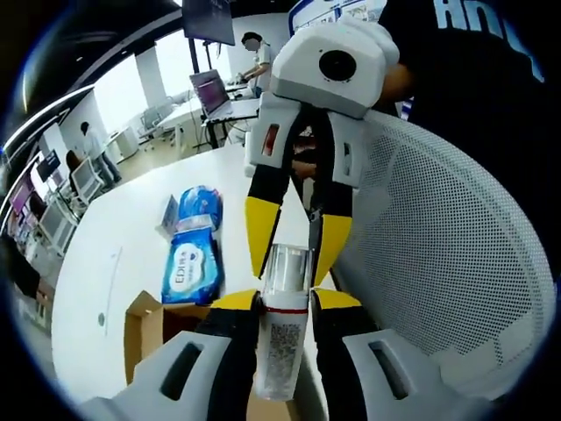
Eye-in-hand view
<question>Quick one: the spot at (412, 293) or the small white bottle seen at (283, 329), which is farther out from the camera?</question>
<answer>spot at (412, 293)</answer>
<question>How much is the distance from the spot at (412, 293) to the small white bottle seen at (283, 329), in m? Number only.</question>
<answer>0.194</answer>
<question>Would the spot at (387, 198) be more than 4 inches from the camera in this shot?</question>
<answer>Yep.</answer>
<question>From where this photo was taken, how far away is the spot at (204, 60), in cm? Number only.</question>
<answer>308.0</answer>
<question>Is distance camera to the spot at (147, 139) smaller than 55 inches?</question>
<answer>Nope.</answer>
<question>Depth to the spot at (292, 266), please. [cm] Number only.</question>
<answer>10.5</answer>
